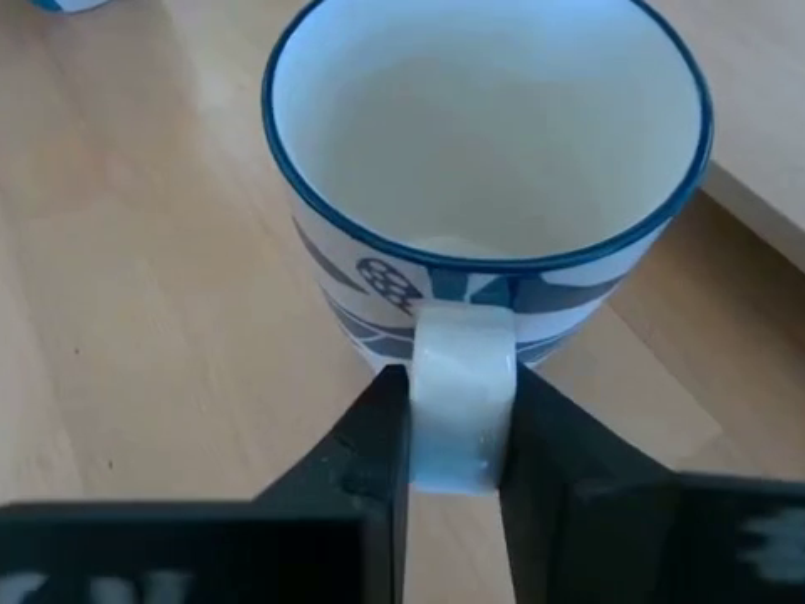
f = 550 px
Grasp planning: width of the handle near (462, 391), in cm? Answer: 1.6 centimetres
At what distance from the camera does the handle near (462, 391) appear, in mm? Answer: 86 millimetres
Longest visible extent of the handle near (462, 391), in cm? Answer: 3.2 centimetres
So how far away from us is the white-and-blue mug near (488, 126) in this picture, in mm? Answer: 139 millimetres
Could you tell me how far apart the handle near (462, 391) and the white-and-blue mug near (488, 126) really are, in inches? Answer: 3.2 inches
